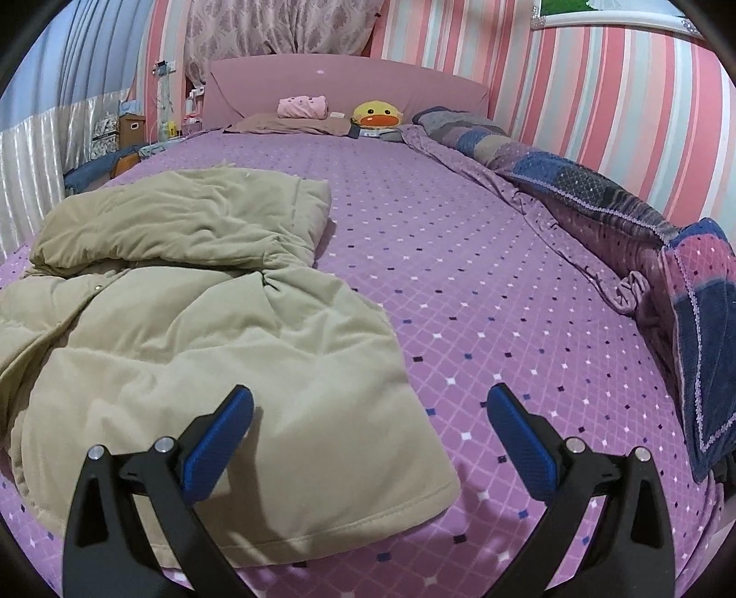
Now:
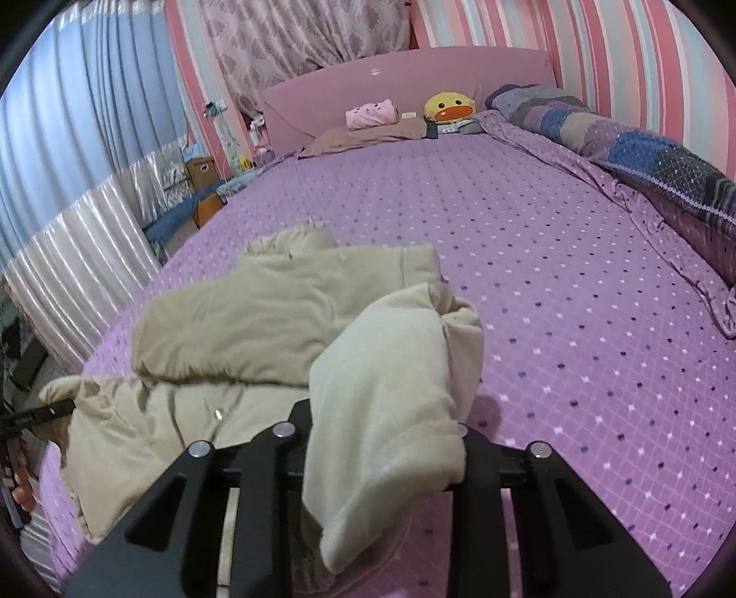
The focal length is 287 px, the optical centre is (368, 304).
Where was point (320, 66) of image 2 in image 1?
[274, 51]
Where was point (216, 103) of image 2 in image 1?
[168, 63]
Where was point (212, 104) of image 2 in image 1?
[164, 63]
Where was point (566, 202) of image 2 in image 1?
[463, 196]
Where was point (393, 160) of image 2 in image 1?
[310, 145]
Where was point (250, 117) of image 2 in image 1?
[192, 85]
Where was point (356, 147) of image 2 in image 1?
[279, 132]
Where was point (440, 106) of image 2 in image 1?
[369, 112]
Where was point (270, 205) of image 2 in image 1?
[187, 161]
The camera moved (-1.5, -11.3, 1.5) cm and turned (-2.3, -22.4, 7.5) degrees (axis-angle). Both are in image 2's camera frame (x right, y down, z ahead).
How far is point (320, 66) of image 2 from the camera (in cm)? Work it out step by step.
In image 1: (274, 51)
Lens distortion: too large to triangulate
Depth by eye ≈ 133.5 cm
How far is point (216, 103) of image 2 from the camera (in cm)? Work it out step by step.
In image 1: (168, 63)
Lens distortion: too large to triangulate
Depth by eye ≈ 151.1 cm
